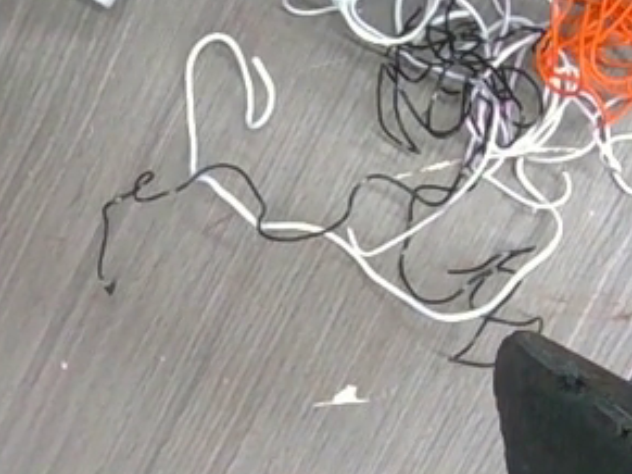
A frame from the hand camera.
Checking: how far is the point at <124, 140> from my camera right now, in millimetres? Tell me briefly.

Measured from the camera, the point at <124, 140> is 416mm away.

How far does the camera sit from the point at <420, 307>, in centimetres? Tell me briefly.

The point at <420, 307> sits 39cm from the camera.

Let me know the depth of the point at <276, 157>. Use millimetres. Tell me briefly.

Looking through the camera, the point at <276, 157> is about 413mm away.

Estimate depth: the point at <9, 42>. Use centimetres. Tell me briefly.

The point at <9, 42> appears at a camera distance of 42cm.

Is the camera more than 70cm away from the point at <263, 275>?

no

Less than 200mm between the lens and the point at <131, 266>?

no

